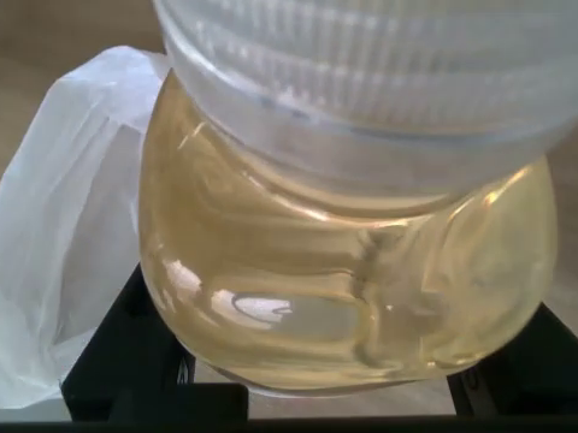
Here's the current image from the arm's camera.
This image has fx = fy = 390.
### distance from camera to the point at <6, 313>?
Somewhere near 38.4 cm.

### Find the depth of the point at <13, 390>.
Roughly 32.4 cm.

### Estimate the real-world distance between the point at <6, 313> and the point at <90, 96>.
About 23.8 cm, straight-line.

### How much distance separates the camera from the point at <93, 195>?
44.9 cm, roughly.

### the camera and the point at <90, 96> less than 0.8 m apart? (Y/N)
Y

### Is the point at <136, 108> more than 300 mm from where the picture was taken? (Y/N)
Y

